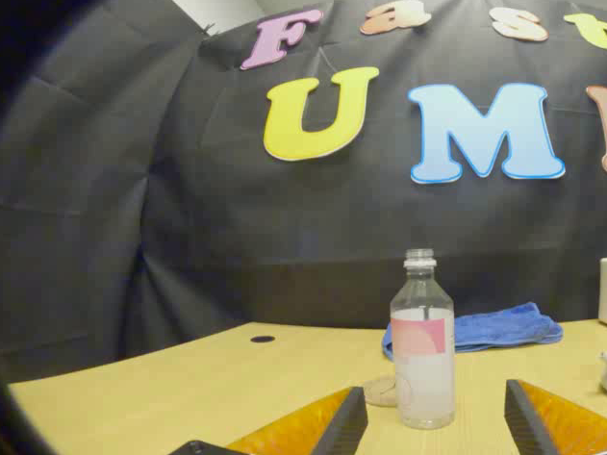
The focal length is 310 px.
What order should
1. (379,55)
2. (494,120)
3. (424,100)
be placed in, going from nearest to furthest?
(494,120)
(424,100)
(379,55)

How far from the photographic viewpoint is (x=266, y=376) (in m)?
0.47

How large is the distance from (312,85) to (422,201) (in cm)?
56.3

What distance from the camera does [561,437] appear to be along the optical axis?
5.0 cm

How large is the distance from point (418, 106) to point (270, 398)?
80.1 cm

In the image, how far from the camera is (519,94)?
595mm

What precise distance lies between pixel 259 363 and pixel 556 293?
68.2 centimetres

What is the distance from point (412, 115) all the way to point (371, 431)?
0.78m

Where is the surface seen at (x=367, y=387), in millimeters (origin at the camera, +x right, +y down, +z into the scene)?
(73, 253, 373)

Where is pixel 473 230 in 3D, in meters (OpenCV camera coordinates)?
(0.377, 0.003, 0.610)

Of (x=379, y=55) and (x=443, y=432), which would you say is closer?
(x=443, y=432)

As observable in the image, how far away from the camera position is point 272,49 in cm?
104.5

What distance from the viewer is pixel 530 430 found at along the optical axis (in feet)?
0.20

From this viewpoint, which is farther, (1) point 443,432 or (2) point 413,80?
(2) point 413,80

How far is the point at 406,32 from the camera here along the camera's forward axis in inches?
31.71

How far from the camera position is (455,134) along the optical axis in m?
0.65

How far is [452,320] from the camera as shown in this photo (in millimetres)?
254
